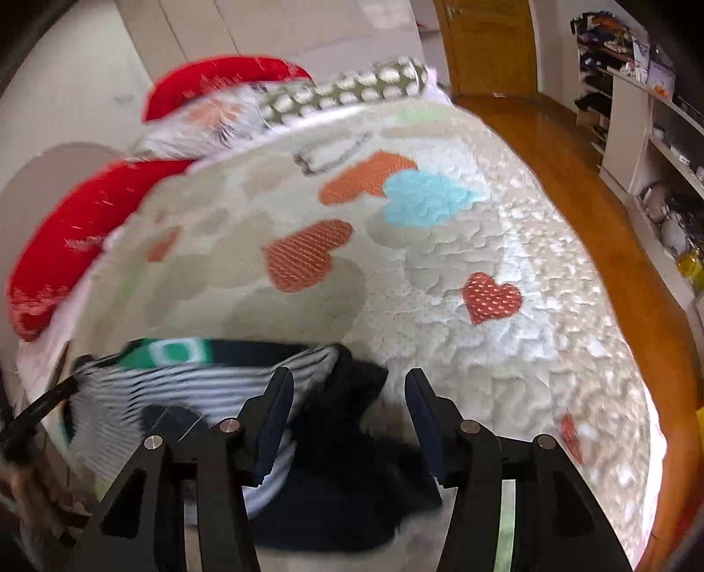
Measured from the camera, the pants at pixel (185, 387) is 6.1 inches away.
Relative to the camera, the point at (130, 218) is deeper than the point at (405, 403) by 16.1 inches.
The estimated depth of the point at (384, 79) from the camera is 17.1 inches.
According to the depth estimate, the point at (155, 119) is 20.3 inches from the camera.
